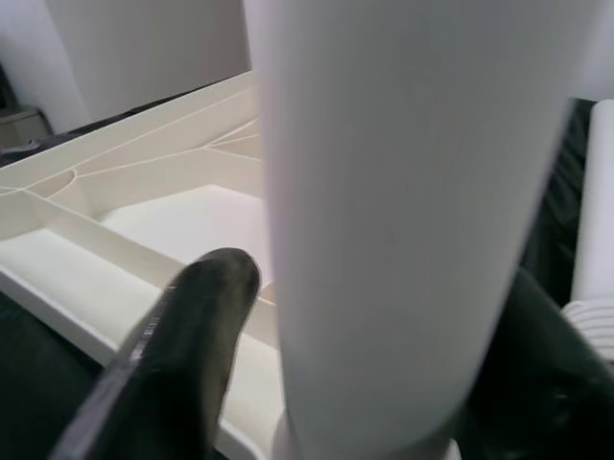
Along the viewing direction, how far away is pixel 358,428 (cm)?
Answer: Close to 6.2 centimeters.
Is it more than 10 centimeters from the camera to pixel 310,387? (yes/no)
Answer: no
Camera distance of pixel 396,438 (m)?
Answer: Estimated at 0.062 meters.
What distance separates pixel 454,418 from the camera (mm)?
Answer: Somewhere near 64 millimeters.
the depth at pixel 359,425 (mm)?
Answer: Around 61 millimeters.
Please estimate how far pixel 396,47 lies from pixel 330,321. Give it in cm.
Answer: ~3.8 centimeters
